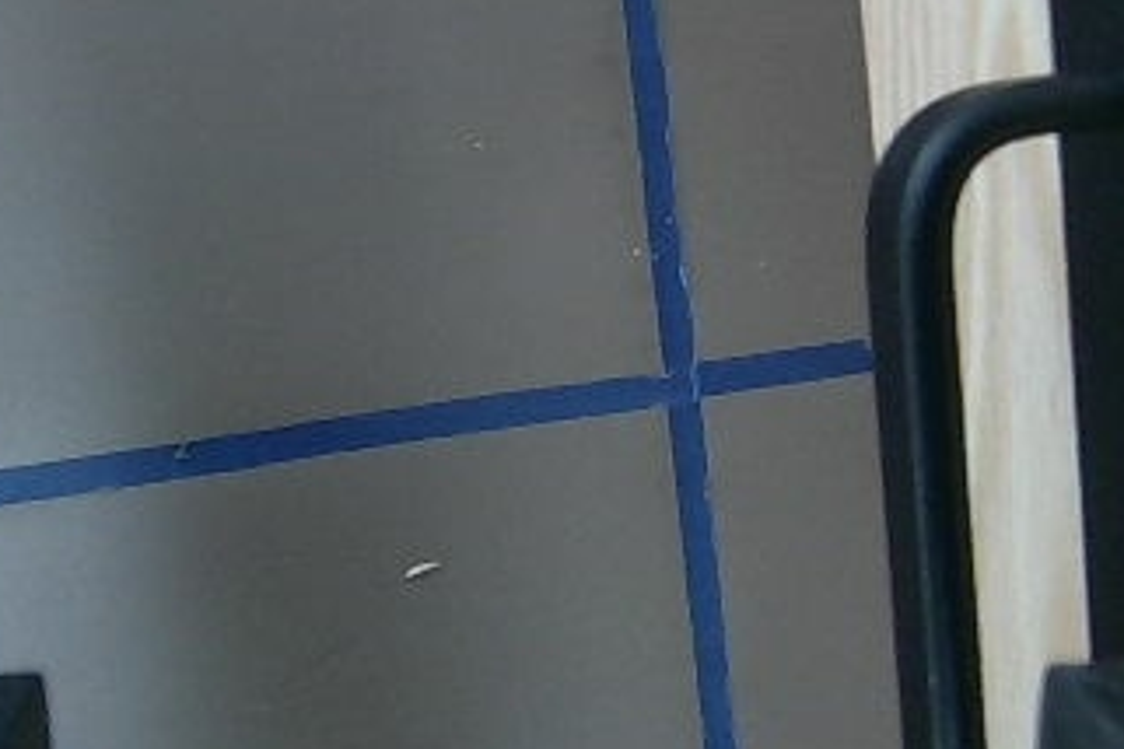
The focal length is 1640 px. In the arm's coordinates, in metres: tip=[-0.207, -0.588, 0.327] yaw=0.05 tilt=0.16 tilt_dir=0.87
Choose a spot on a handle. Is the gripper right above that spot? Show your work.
Handle: at (957, 533)
Spot straight below the gripper: (375, 358)
Gap right in the picture ≈ 0.054 m
Gap up in the picture ≈ 0.008 m (measured parallel to the ground, though from here the point appears below the landing spot)
Picture right, in the arm's axes = (cos(yaw), sin(yaw)) = (cos(0.05), sin(0.05)) = (0.999, 0.050)
Picture up, in the arm's axes = (-sin(yaw), cos(yaw)) = (-0.050, 0.999)
Move = gap right × picture right + gap up × picture up = 0.054 × (0.999, 0.050) + 0.008 × (-0.050, 0.999) = (0.054, 0.011) m
Target = tip + move = (-0.207, -0.588) + (0.054, 0.011) = (-0.153, -0.577) m
Distance to move = √(0.054² + 0.011²) = 0.055 m
Lined up (within 0.02 m)? 0.055 ≥ 0.02, so no
